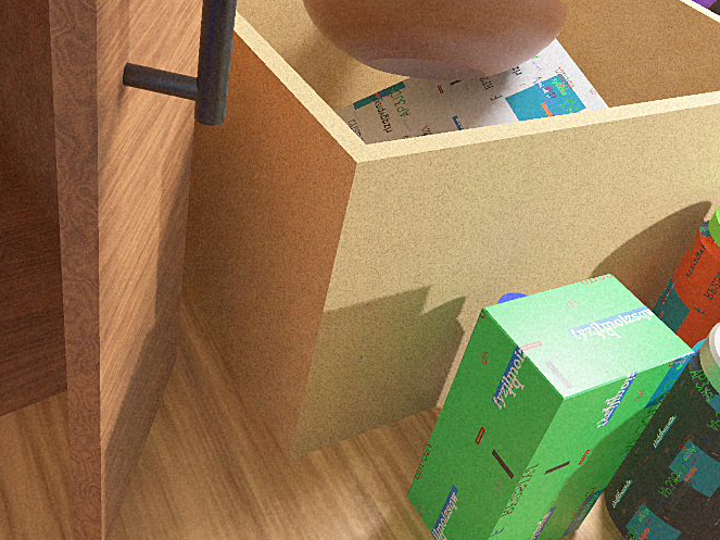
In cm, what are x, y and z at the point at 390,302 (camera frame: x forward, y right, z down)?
(44.4, 1.7, 1.8)

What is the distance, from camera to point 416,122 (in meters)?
0.635

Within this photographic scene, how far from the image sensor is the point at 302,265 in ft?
1.397

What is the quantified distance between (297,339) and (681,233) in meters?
0.305

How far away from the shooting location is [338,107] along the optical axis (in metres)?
0.724

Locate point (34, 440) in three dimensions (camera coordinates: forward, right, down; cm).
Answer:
(47.1, -19.2, 10.0)

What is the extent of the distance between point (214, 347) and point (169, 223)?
16.3cm

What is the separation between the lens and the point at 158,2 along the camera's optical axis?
11.71 inches

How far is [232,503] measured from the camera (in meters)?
0.466

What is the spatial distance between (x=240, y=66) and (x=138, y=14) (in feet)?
0.546

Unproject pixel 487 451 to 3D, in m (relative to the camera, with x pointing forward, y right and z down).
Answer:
(0.413, 0.065, 0.093)

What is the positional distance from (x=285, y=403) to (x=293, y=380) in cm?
2.5

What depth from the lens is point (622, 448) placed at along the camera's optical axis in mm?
440

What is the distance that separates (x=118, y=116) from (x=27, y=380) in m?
0.273

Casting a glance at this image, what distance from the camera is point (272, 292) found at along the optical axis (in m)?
0.466

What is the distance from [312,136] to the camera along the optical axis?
1.273ft

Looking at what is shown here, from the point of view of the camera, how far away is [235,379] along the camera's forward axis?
53.7cm
